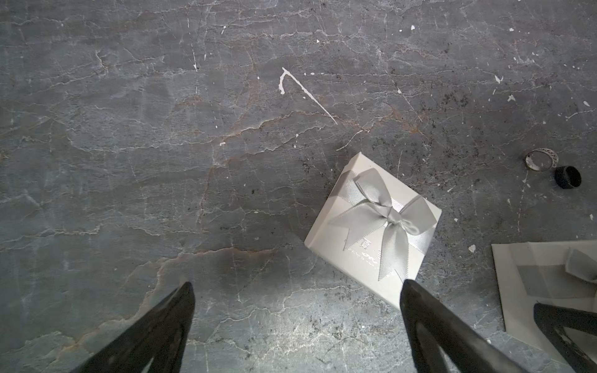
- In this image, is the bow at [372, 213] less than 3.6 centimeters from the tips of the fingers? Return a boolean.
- False
